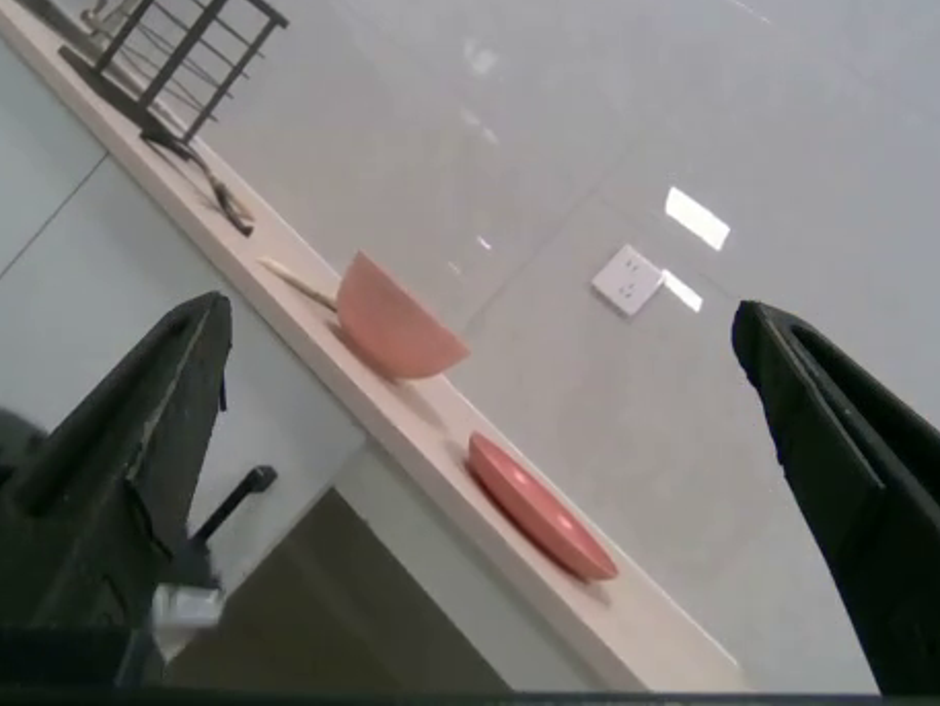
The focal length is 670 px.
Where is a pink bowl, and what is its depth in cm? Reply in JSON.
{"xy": [402, 342], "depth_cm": 60.9}
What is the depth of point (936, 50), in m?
0.98
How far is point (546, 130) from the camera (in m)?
1.12
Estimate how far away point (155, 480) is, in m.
0.09
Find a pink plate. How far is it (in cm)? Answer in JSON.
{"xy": [525, 499], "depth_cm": 52.0}
